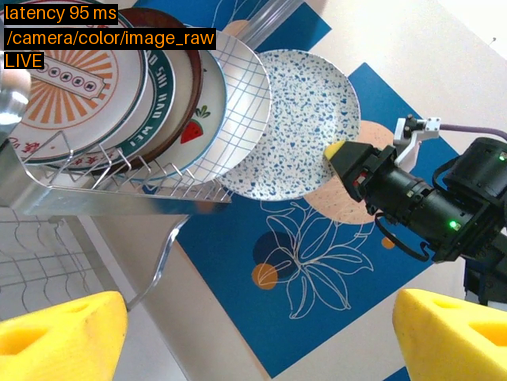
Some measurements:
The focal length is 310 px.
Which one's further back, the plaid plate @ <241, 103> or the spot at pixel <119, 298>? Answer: The plaid plate @ <241, 103> is further away.
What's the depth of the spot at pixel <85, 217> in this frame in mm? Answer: Its depth is about 776mm.
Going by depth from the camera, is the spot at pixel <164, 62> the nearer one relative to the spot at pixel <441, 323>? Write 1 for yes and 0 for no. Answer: 0
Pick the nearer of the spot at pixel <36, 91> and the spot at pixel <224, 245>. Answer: It looks like the spot at pixel <36, 91> is nearer.
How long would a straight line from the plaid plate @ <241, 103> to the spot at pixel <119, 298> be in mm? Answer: approx 380mm
